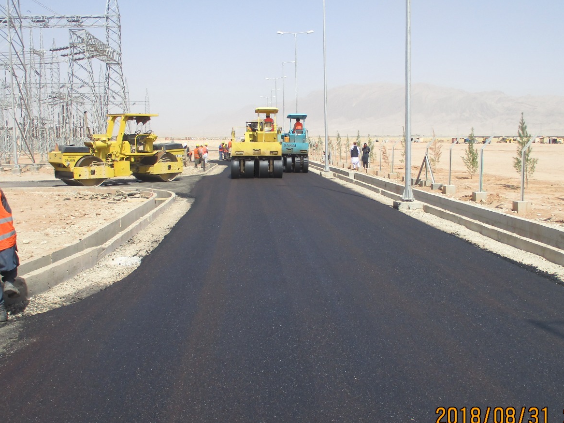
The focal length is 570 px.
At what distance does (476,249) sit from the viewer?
1032 centimetres

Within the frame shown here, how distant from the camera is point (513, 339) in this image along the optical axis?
5.73 m

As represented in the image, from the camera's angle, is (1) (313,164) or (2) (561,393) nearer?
(2) (561,393)

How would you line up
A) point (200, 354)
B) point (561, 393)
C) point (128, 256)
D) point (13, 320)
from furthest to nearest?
1. point (128, 256)
2. point (13, 320)
3. point (200, 354)
4. point (561, 393)

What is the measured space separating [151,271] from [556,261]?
254 inches

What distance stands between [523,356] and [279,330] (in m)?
2.41

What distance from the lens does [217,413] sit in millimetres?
4243

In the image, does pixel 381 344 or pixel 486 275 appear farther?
pixel 486 275

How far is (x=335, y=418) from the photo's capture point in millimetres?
4127

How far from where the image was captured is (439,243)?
35.7ft

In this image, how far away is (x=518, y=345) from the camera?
5.56 metres

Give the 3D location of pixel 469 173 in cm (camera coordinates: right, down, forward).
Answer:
(921, -185, 2777)

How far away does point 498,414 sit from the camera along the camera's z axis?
423 centimetres

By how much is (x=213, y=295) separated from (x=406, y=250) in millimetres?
4269

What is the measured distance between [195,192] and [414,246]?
42.8ft

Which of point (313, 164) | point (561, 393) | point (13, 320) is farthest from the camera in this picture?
point (313, 164)

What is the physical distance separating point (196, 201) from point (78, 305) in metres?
11.8

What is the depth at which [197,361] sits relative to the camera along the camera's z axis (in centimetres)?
523

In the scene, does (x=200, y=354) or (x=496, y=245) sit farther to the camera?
(x=496, y=245)

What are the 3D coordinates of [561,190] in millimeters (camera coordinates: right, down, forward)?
(10355, -789, 20949)

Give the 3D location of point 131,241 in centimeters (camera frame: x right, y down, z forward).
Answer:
(-308, 62, 1160)

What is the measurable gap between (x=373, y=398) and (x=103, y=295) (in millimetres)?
4451

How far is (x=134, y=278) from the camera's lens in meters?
8.51
